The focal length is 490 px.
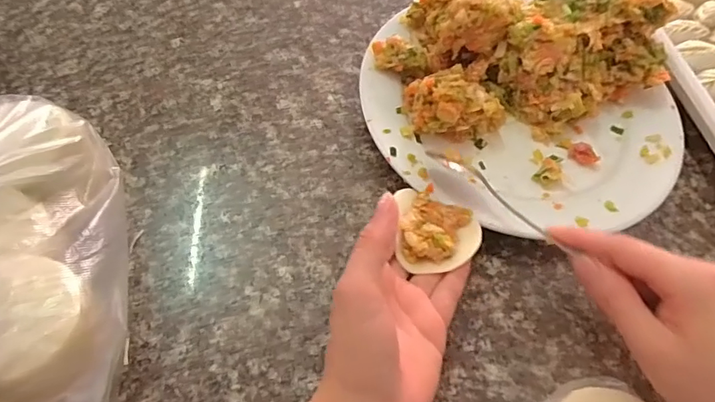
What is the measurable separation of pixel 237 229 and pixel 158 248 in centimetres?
5.8

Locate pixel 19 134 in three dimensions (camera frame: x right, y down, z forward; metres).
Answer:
(-0.209, -0.041, 0.278)

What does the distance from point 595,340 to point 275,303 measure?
0.211 metres

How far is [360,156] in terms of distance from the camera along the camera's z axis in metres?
0.391

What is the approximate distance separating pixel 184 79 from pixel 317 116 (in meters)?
0.124

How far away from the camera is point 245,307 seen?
1.075ft

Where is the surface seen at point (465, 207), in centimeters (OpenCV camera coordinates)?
(7.4, 0.3, 35.0)

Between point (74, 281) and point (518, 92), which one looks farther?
point (518, 92)

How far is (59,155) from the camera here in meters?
0.291

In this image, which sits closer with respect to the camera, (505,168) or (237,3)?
(505,168)

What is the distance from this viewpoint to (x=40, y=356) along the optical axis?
22.9 centimetres

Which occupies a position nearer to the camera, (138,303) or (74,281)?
(74,281)

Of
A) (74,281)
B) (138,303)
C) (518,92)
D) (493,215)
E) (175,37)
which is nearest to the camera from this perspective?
(74,281)

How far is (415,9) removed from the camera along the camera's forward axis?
42.4 centimetres

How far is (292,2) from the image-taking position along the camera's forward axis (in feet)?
1.527

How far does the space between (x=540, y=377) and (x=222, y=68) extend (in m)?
0.340

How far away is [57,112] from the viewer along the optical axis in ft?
0.986

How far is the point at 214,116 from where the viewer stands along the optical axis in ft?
1.298

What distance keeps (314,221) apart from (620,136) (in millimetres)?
255

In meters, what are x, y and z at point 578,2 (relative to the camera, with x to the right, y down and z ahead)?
(0.172, -0.156, 0.389)

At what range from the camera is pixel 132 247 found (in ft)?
1.100

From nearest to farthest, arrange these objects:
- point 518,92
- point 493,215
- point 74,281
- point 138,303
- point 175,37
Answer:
1. point 74,281
2. point 138,303
3. point 493,215
4. point 518,92
5. point 175,37

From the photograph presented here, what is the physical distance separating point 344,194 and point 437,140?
0.283 feet
